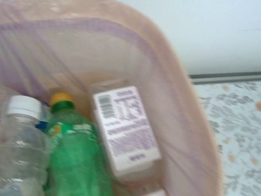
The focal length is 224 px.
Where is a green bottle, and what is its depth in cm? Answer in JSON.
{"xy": [75, 165], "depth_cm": 23.7}
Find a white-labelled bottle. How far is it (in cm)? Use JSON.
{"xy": [126, 131], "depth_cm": 25.1}
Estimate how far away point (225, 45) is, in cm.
55.1
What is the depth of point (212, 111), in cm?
55.7
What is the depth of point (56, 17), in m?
0.221
